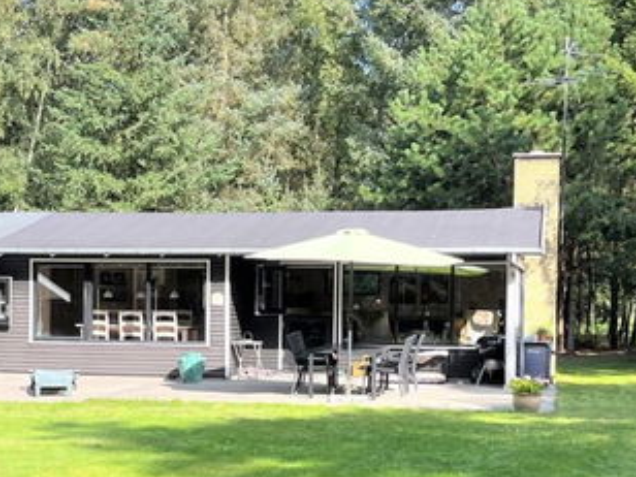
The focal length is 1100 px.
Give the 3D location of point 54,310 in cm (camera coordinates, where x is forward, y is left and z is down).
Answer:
(1922, 470, 128)

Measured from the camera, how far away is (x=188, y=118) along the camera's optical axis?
35.4m

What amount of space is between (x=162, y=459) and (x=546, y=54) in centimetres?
2371

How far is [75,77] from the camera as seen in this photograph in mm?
37362

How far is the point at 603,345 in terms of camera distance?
37.5 m

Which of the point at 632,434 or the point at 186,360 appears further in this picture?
the point at 186,360

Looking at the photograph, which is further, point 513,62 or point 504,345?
point 513,62

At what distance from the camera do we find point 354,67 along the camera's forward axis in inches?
1593

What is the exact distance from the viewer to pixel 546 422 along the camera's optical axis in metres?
12.4

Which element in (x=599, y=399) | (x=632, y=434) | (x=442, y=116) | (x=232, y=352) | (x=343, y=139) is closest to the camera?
(x=632, y=434)

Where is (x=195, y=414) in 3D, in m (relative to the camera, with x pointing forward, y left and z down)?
(13.02, 1.48, 2.11)

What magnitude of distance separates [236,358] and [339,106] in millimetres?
22997

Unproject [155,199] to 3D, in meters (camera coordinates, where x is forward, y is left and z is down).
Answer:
(33.80, 5.02, -1.21)

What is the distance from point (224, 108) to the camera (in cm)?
3976

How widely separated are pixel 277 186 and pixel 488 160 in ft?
34.7

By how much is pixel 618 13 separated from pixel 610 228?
717 cm

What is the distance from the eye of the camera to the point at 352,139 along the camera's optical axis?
35059 millimetres

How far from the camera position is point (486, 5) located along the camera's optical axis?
107 ft

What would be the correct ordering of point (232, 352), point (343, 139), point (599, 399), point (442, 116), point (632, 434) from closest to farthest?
point (632, 434)
point (599, 399)
point (232, 352)
point (442, 116)
point (343, 139)

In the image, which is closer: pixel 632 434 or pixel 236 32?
pixel 632 434

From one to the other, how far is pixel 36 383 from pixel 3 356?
13.7 ft

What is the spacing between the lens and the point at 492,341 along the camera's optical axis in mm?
18086

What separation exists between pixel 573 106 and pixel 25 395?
19.6 m
